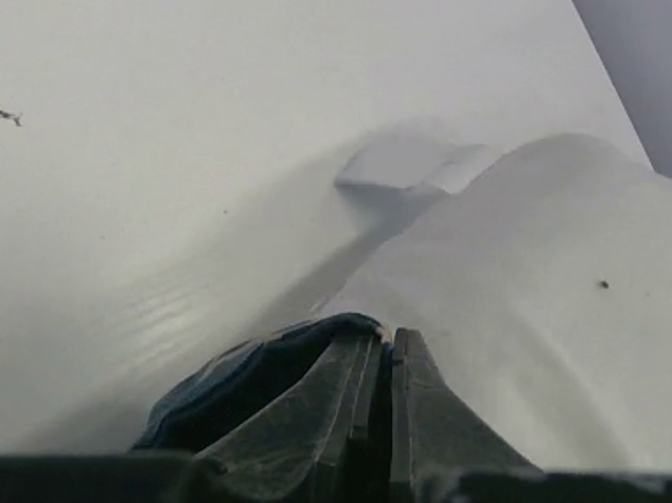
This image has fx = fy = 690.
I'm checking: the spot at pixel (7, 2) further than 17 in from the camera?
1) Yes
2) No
2
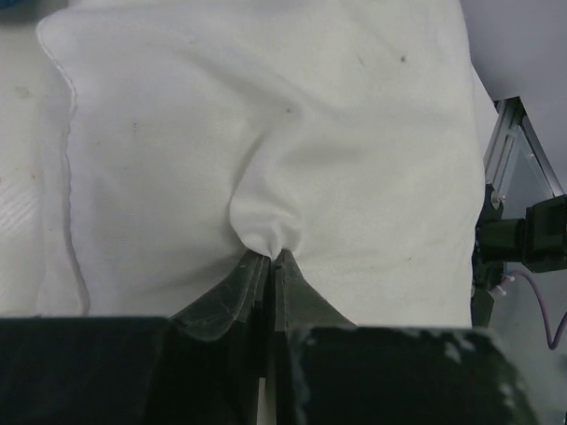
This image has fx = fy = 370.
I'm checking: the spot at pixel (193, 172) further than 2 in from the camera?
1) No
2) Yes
2
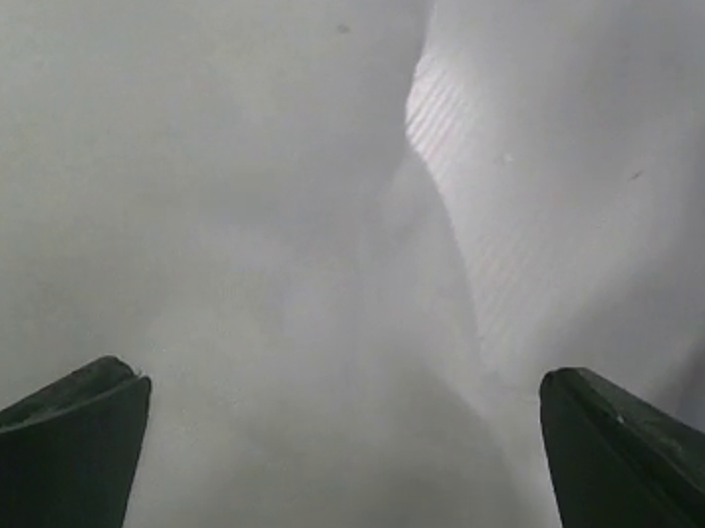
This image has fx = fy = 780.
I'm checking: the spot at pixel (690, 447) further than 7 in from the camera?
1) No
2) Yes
1
